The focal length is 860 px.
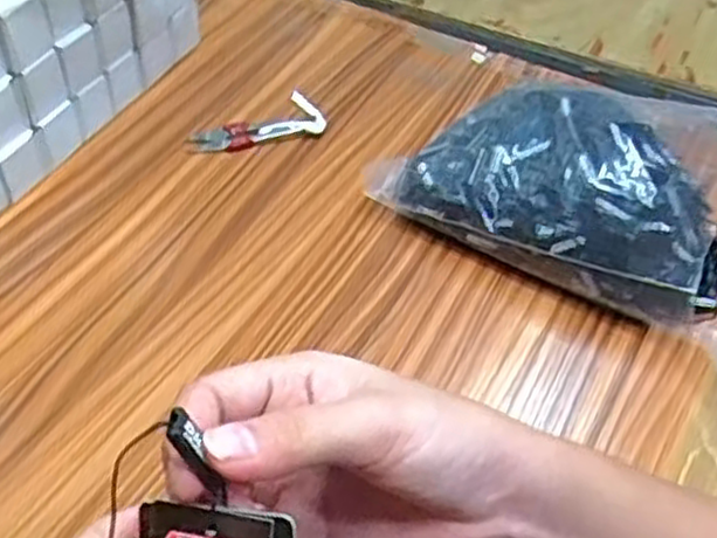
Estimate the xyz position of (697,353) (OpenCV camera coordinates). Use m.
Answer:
(0.208, 0.052, 0.537)

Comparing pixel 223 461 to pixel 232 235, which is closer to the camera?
pixel 223 461

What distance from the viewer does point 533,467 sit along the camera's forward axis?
279 millimetres

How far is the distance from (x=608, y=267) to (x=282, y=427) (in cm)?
34.3

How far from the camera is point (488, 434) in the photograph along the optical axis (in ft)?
0.890

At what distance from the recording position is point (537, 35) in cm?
76.2

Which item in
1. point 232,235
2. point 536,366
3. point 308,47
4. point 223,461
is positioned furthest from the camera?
point 308,47

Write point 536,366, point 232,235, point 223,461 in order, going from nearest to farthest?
point 223,461
point 536,366
point 232,235

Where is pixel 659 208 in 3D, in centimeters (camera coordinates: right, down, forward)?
(18.0, -3.6, 52.2)

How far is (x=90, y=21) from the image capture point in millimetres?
620

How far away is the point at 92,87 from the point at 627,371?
1.419 feet

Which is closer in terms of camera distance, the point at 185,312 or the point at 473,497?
the point at 473,497

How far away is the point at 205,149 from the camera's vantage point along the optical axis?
66.2 centimetres

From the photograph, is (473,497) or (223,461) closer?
(223,461)

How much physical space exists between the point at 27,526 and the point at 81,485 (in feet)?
0.111

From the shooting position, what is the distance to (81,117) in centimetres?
64.5

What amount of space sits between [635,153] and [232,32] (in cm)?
40.6

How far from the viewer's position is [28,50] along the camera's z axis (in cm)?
57.7

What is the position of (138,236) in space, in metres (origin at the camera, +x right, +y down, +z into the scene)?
(-0.154, -0.022, 0.596)

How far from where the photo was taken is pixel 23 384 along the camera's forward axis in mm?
509

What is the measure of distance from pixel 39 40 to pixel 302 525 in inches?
16.86

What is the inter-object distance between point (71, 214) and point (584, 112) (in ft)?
1.186

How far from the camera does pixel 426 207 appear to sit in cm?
58.4
